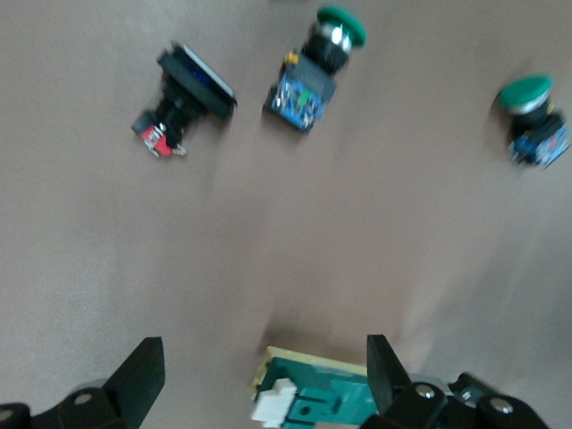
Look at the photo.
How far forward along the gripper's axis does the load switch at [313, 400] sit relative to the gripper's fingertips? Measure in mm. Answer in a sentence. The axial distance from the jaws to the load switch at [313, 400] is 95 millimetres.
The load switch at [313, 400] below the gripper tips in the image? Yes.
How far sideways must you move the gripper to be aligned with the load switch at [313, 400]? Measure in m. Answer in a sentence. Compared with the fingertips, the load switch at [313, 400] sits off to the side by 0.031 metres right.
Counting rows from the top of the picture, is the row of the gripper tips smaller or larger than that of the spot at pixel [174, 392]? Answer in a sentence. The row number is smaller for the gripper tips.
